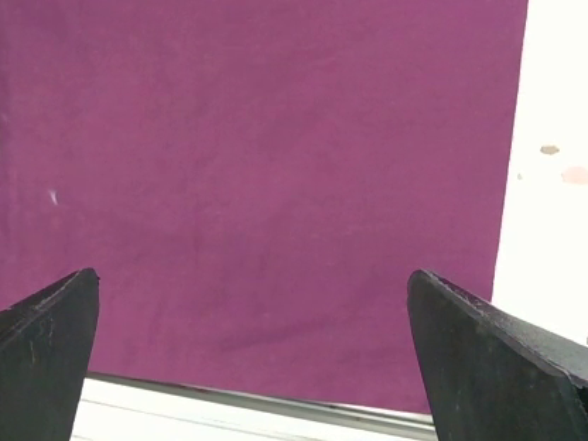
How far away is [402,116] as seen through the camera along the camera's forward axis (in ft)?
1.06

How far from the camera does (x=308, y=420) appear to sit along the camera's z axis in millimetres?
367

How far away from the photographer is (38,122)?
1.128 feet

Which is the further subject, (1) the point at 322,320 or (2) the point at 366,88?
(1) the point at 322,320

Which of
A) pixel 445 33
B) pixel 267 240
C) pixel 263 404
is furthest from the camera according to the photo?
pixel 263 404

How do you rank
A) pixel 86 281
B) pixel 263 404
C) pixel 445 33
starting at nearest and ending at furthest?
pixel 86 281, pixel 445 33, pixel 263 404

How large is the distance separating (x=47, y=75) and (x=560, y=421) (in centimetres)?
34.3

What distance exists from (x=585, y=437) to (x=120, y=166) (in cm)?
31.5

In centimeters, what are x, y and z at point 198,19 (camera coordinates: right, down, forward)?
(-5.6, -11.8, 32.3)

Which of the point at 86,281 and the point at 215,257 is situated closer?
the point at 86,281

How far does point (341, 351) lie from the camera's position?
1.157 feet

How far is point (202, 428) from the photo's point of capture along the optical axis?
1.231 ft

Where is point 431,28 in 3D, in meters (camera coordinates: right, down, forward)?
(0.076, -0.106, 0.312)

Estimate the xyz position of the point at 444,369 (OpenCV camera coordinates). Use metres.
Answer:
(0.032, 0.032, 0.122)

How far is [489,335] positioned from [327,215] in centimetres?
24.0

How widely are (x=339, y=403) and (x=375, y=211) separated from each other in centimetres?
12.7

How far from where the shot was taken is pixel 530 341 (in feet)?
0.32

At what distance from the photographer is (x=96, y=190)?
0.35 m

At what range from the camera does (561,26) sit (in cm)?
30.8

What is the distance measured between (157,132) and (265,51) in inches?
3.21

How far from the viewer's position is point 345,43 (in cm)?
31.8

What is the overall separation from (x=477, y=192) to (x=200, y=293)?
0.18 metres

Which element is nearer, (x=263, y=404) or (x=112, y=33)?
(x=112, y=33)
